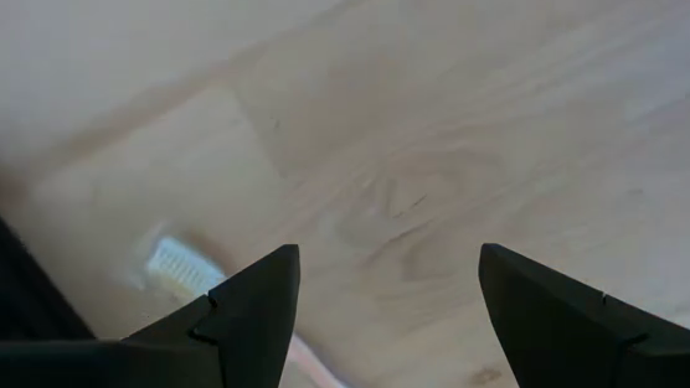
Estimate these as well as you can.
Relative to the camera, pixel (258, 361) sits at a depth of 8 cm.
The camera is separated from pixel (493, 286) by 10 cm.
Pixel (577, 172) lies at roughly 17 cm from the camera.
From the look of it, pixel (19, 316) is 16 cm from the camera.
